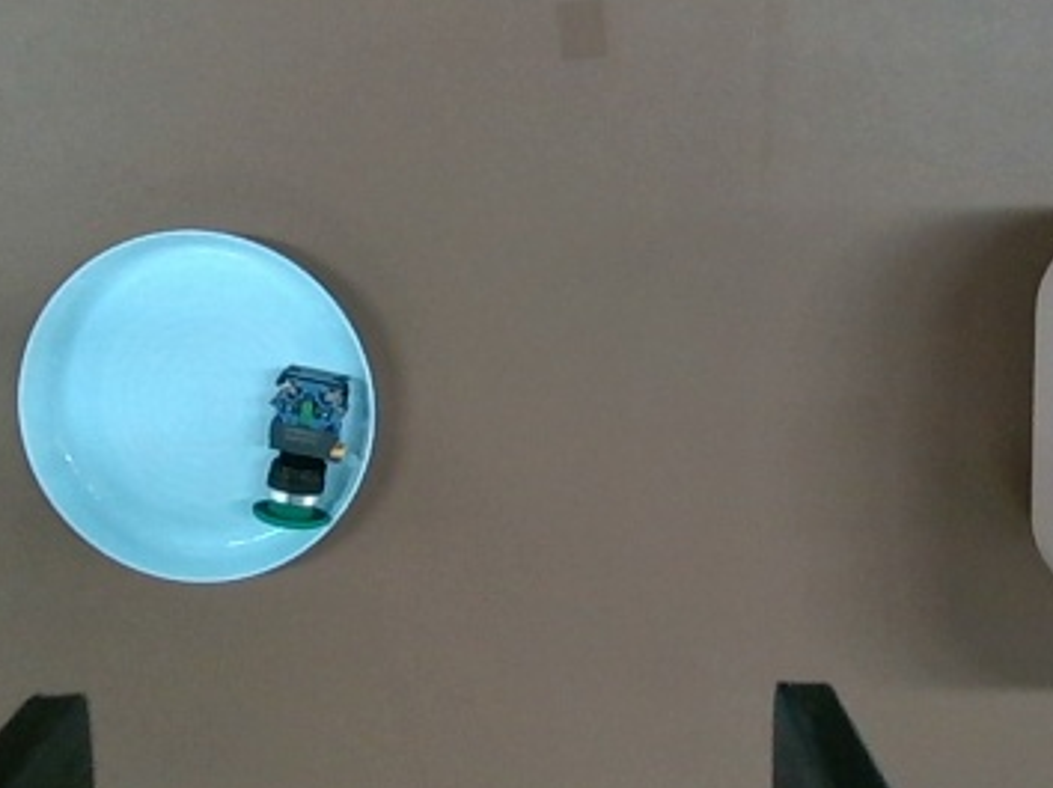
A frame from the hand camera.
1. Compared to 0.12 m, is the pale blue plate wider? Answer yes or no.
yes
